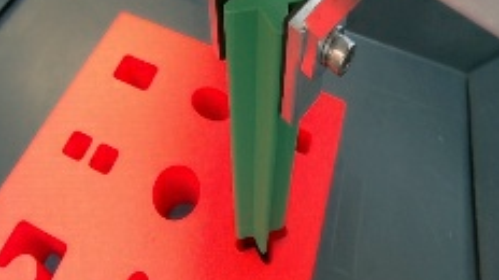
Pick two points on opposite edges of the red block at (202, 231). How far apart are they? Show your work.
Physical size ~ 23.5 cm
Edges: (0, 191), (314, 254)
Apparent size = sqrt((314 - 0)**2 + (254 - 191)**2) = 320 px
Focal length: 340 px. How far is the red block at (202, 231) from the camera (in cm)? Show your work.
Distance = focal length * physical size / apparent size = 340 * 23.5 / 320 = 25.0 cm
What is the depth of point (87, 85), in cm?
29.4
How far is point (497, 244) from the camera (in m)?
0.283
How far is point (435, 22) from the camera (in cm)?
37.1
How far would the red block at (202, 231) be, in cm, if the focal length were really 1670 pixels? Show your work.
Distance = focal length * physical size / apparent size = 1670 * 23.5 / 320 = 122.6 cm
